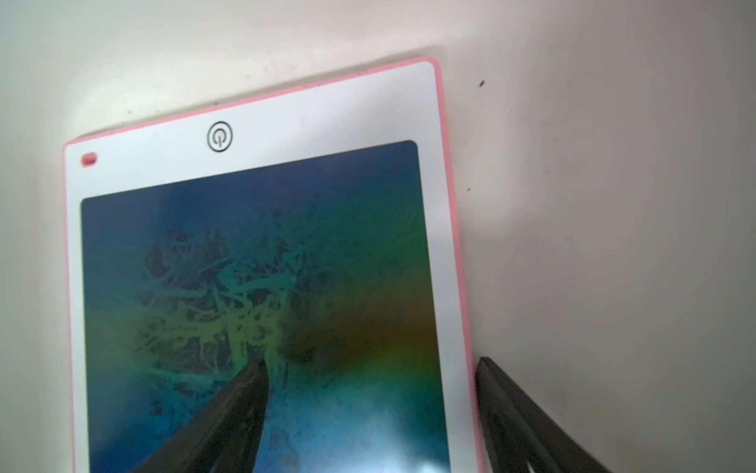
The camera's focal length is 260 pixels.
from the fingertips, is the tablet at pixel (286,245) under 12 cm away
Return a boolean.
Answer:
true
